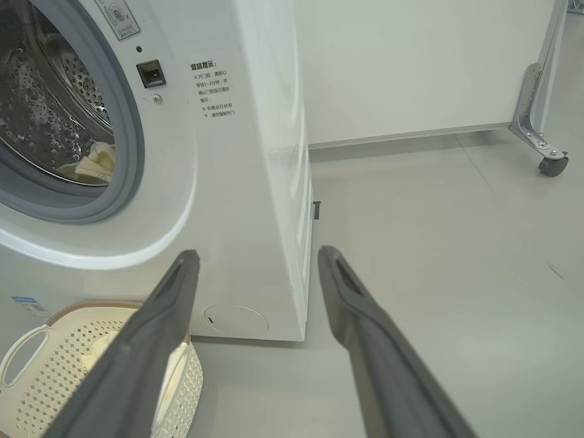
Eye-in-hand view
The distance between the lens and point (551, 260) is 0.642 m.
In camera coordinates, point (49, 40) has a depth of 0.587 m.
Point (279, 117) sits 0.362 m from the camera.
In camera coordinates, point (89, 291) has a depth of 0.487 m.
The camera is separated from point (417, 163) by 1.008 m.
From the viewpoint of this photo, point (397, 67) is 0.855 m away.
Looking through the camera, point (341, 165) is about 1.065 m away.
